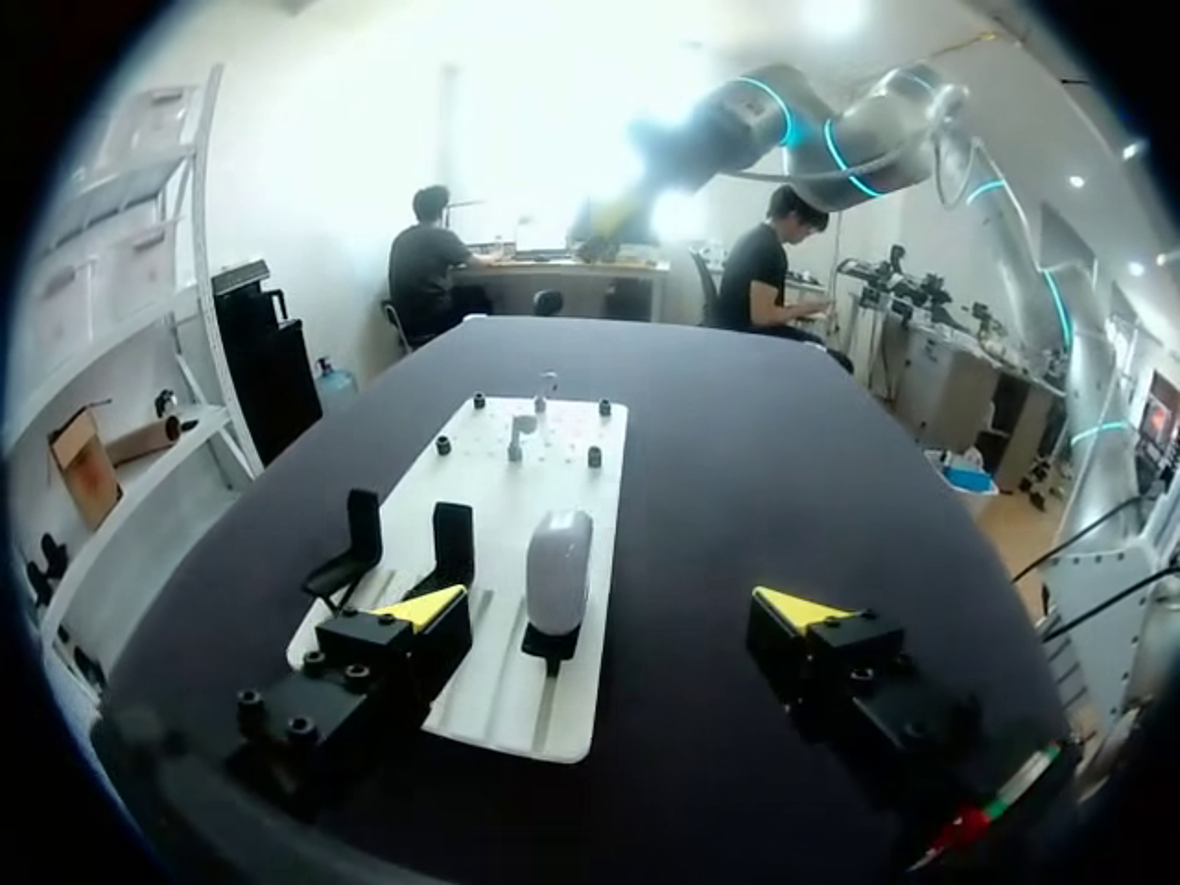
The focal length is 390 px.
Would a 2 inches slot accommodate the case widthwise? Yes
